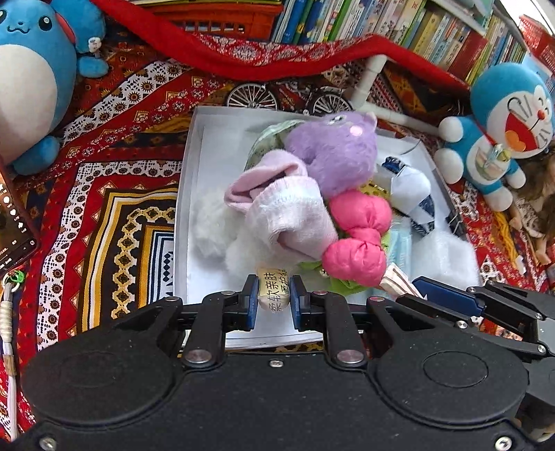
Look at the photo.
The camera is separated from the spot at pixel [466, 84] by 29.9cm.
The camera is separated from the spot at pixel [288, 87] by 31.2cm.
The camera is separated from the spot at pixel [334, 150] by 16.4cm.
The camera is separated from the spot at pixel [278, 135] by 21.2cm.
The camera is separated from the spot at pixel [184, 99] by 28.1cm.
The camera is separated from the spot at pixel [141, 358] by 5.3cm.
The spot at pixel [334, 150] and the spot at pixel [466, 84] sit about 35.8cm from each other.
